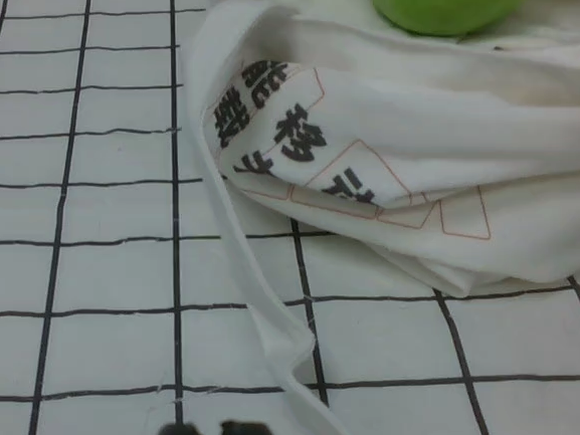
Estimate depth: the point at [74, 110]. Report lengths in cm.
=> 41.7 centimeters from the camera.
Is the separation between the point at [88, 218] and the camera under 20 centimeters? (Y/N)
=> N
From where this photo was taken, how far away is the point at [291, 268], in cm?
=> Looks like 33.9 centimeters.
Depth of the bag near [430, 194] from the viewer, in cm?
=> Depth: 30.7 centimeters.
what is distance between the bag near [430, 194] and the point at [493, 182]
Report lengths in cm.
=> I'd say 2.0 centimeters.
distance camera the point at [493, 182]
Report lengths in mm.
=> Depth: 300 millimeters.
